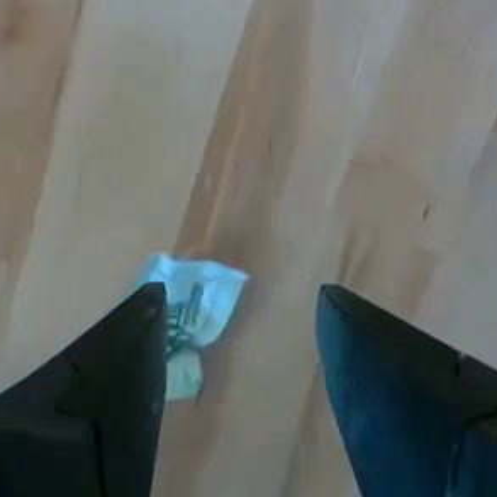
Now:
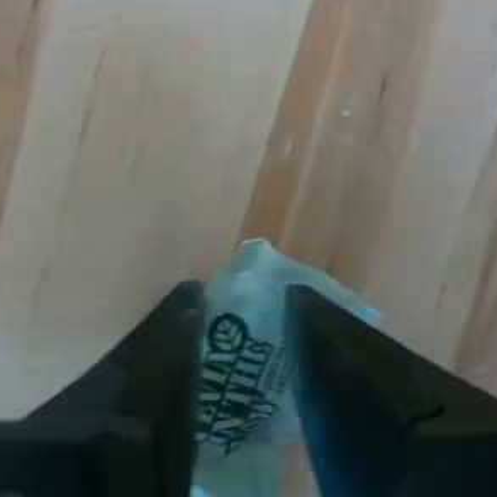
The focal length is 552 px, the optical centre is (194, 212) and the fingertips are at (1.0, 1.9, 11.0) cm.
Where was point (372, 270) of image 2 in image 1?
[263, 255]
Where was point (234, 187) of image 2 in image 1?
[175, 208]
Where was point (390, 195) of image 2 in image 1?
[278, 211]
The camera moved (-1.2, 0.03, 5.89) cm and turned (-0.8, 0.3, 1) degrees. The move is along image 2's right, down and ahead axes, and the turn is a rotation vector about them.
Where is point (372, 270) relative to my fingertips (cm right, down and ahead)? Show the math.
Match in image 1: (263, 255)
Lens distortion: small
Corrected for the turn = (263, 255) rotated by (0.8, -0.3, -1) degrees = (261, 246)
Disparity in x = 261 - 372 = -111 px
Pixels from centre = 261 - 194 = 67 px
Depth = (focal length * move right - pixels from centre * move ahead) / disparity = (552 * (-1.2) - 67 * 5.89) / (-111) = (-662.4 - 394.63) / (-111) = -1057.03 / (-111) = 9.5 cm
Right of the camera = (x - centre x) * depth / focal length = (372 - 194) * 9.5 / 552 = 3.1 cm
Down from the camera = (y - centre y) * depth / focal length = (270 - 212) * 9.5 / 552 = 1.0 cm
From the fingertips = (right, down, depth) - fingertips = (3.1, 1.0, 9.5) - (1.0, 1.9, 11.0) = (2.1, -0.9, -1.5) cm
Would closing now pinch that exact spot? maybe
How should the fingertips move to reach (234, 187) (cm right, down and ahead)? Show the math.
Match in image 1: (175, 208)
Lens distortion: small
Corrected for the turn = (175, 208) rotated by (0.8, -0.3, -1) degrees = (172, 201)
Disparity in x = 172 - 234 = -62 px
Pixels from centre = 172 - 194 = -22 px
Depth = (focal length * move right - pixels from centre * move ahead) / disparity = (552 * (-1.2) - (-22) * 5.89) / (-62) = (-662.4 - (-129.58)) / (-62) = -532.82 / (-62) = 8.6 cm
Right of the camera = (x - centre x) * depth / focal length = (234 - 194) * 8.6 / 552 = 0.6 cm
Down from the camera = (y - centre y) * depth / focal length = (187 - 212) * 8.6 / 552 = -0.4 cm
From the fingertips = (right, down, depth) - fingertips = (0.6, -0.4, 8.6) - (1.0, 1.9, 11.0) = (-0.4, -2.3, -2.4) cm
Would closing now pinch that exact spot? no
